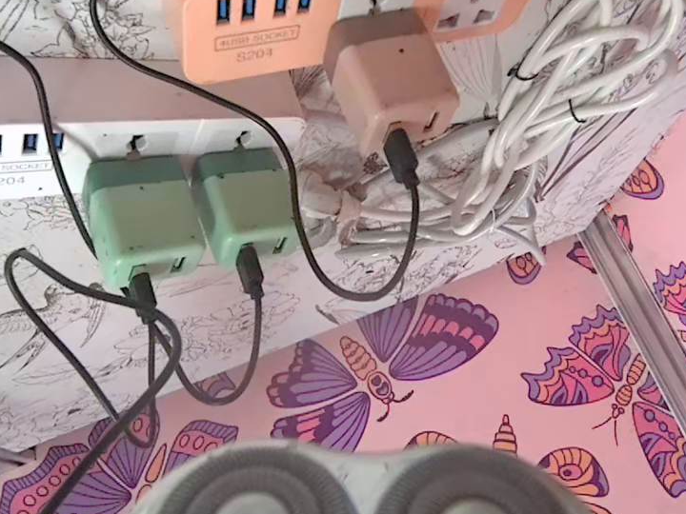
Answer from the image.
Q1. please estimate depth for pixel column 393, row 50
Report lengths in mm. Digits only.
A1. 251

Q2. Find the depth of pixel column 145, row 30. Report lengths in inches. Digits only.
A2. 10.3

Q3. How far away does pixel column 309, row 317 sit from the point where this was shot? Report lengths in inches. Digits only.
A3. 27.1

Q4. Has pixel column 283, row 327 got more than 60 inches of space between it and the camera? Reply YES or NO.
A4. NO

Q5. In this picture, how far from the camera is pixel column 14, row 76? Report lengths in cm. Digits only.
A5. 24.5

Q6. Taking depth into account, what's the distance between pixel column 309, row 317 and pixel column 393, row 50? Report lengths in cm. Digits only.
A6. 46.1

